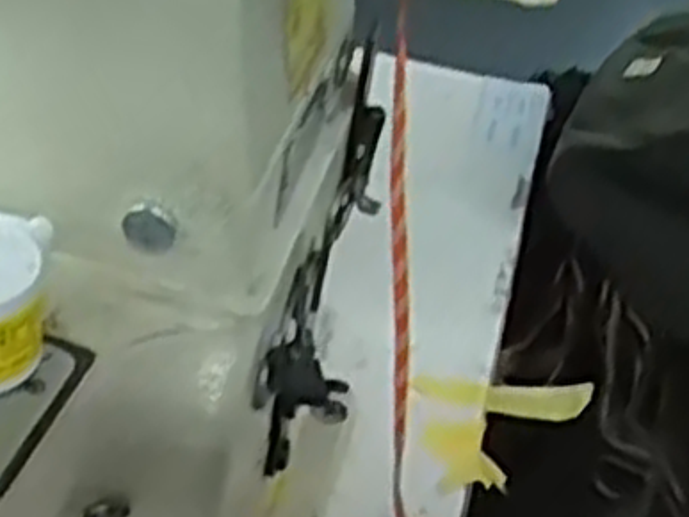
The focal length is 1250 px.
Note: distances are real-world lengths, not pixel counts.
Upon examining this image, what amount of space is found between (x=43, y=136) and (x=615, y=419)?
1.230 ft

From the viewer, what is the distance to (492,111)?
740mm

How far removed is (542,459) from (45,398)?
1.212ft

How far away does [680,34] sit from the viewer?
715 mm

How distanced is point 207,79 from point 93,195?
4.9 cm

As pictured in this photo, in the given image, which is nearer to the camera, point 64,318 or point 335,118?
point 64,318

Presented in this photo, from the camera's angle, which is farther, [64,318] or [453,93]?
[453,93]

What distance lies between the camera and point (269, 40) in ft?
1.082

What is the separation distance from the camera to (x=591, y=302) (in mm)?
621

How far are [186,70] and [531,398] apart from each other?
11.68 inches

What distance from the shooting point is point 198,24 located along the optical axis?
0.989 feet

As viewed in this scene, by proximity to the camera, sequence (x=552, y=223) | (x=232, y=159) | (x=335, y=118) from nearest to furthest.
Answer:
(x=232, y=159) < (x=335, y=118) < (x=552, y=223)

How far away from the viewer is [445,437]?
0.537 m

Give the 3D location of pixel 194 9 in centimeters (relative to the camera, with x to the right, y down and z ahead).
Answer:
(-3.6, -5.9, 30.0)

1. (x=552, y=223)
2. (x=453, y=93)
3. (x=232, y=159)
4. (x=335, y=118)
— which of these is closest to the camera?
(x=232, y=159)

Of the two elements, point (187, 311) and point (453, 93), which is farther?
point (453, 93)

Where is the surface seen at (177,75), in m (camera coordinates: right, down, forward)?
(-0.041, -0.045, 0.310)

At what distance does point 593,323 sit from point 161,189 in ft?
1.132

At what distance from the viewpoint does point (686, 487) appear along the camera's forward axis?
644 mm

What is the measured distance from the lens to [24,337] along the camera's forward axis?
0.300m

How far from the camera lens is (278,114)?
0.344m

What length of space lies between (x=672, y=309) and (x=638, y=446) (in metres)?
0.082

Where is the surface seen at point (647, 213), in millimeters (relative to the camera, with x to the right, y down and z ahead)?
(144, -21, 609)
